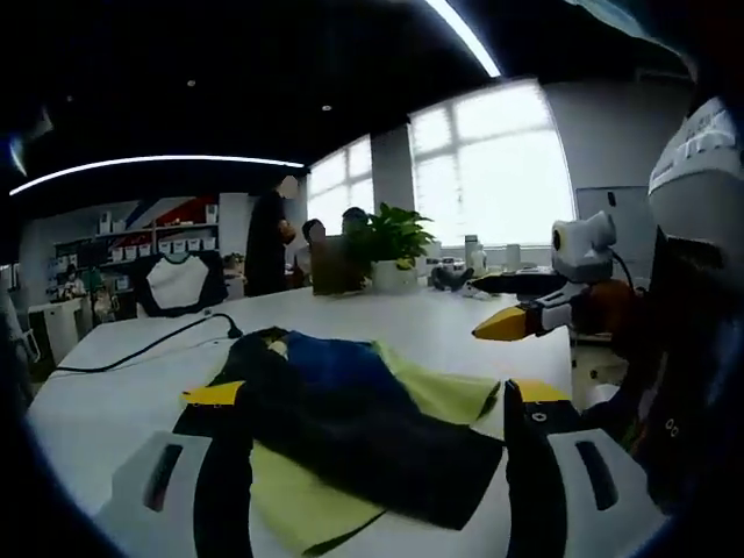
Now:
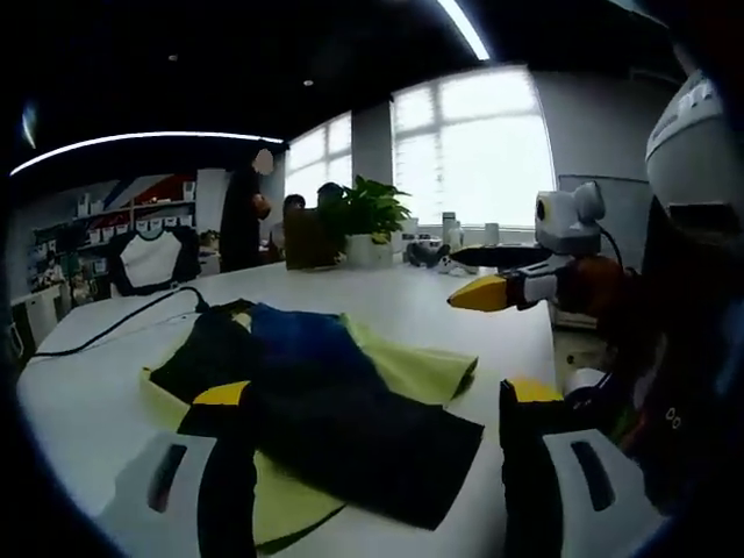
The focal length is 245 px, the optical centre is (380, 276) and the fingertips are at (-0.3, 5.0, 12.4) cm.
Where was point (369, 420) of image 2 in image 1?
[405, 439]
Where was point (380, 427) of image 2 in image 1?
[414, 446]
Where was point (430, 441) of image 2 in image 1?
[458, 455]
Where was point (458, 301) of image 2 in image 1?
[482, 333]
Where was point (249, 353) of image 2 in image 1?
[286, 380]
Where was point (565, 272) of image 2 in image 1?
[579, 299]
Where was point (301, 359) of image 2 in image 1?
[338, 386]
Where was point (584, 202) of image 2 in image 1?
[597, 233]
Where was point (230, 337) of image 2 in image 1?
[265, 364]
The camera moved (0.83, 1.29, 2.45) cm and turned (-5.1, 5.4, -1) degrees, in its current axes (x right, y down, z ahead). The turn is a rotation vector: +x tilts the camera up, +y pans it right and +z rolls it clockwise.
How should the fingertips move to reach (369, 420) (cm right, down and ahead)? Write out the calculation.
Same point in image 1: (405, 439)
Lens distortion: too large to triangulate
Estimated depth: about 14.7 cm
Right of the camera: about -0.8 cm
Down from the camera: about 9.9 cm
From the fingertips = (right, down, depth) - fingertips = (-0.8, 9.9, 14.7) - (-0.3, 5.0, 12.4) = (-0.5, 4.9, 2.3) cm
Between the fingers? no
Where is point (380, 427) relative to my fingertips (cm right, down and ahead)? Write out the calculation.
Same point in image 1: (414, 446)
Lens distortion: too large to triangulate
Estimated depth: about 14.1 cm
Right of the camera: about 0.0 cm
Down from the camera: about 10.1 cm
From the fingertips = (right, down, depth) - fingertips = (0.0, 10.1, 14.1) - (-0.3, 5.0, 12.4) = (0.3, 5.1, 1.7) cm
Between the fingers? no
